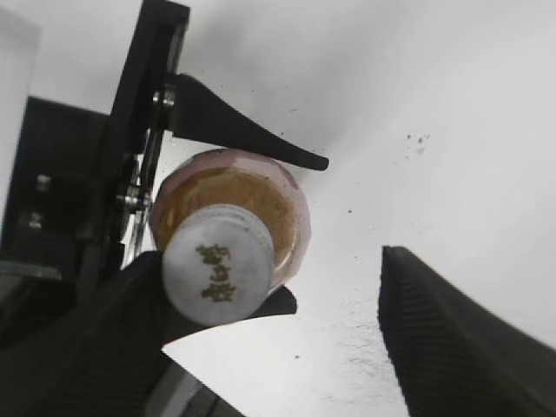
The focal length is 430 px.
How far apart are the point at x=510, y=188 and the white-grey cap at x=218, y=274 in real space, point to point? Report lengths in cm.

~29.9 centimeters

depth check: the point at x=241, y=379 beyond the white-grey cap at x=218, y=274?

yes

How far is the point at x=276, y=118 from where the picture was taken? Report lengths in cm.

~32.0 centimeters

how far the point at x=276, y=118 from the point at x=280, y=26
Report lengths in cm.

~6.5 centimeters

Checking: how far is the point at x=426, y=179 from my camera right now? Report lengths in cm.

~33.4 centimeters

Please estimate how far the point at x=426, y=179 lies from the point at x=241, y=379. Report lengths in cm.

~21.9 centimeters

